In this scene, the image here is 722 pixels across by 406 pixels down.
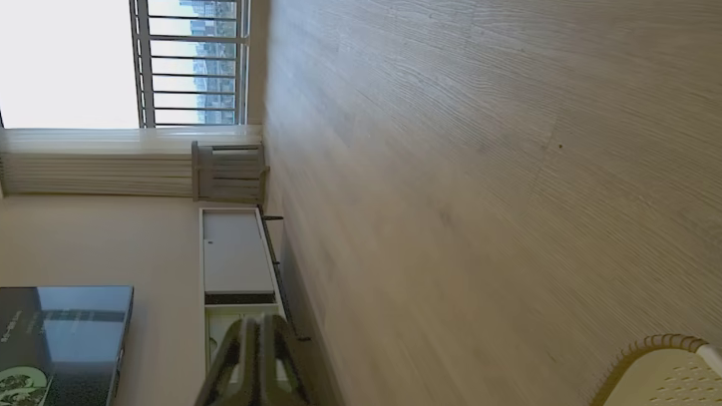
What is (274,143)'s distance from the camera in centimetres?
339.5

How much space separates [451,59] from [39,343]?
2.156m

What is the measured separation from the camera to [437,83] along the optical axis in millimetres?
1130

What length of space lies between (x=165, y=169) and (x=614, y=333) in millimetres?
3611

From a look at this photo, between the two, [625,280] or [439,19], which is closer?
[625,280]

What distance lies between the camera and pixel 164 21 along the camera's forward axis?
12.958 feet

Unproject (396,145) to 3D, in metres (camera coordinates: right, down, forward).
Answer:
(0.085, -0.144, 1.350)

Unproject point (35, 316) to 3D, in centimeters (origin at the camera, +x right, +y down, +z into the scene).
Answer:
(-162.9, 56.8, 221.5)

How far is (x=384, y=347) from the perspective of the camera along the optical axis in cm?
142.3

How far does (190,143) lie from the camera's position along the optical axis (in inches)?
148.91

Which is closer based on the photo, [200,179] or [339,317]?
[339,317]

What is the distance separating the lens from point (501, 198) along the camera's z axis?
35.39 inches

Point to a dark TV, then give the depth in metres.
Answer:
[17, 382], 1.828 metres

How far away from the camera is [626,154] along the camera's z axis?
25.95 inches

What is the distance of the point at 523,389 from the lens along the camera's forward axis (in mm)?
829

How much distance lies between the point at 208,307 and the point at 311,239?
1.934ft

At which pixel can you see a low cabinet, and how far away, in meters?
(237, 256), 2.375 meters

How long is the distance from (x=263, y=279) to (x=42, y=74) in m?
3.253

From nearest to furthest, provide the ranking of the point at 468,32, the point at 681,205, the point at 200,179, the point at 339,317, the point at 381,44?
the point at 681,205, the point at 468,32, the point at 381,44, the point at 339,317, the point at 200,179
